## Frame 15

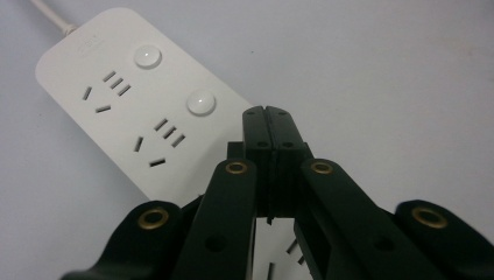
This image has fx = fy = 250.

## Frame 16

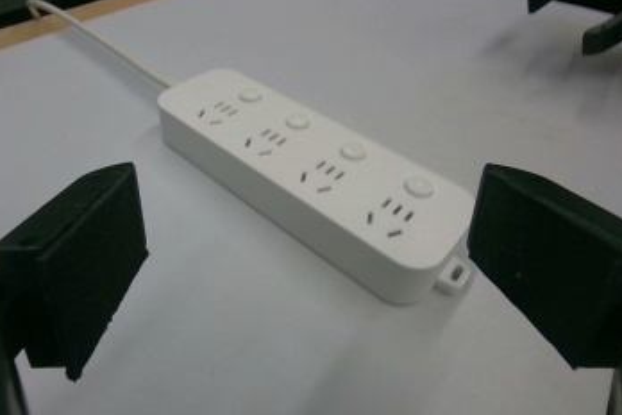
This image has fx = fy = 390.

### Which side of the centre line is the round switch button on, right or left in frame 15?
left

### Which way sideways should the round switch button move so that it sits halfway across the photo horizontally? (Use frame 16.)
left

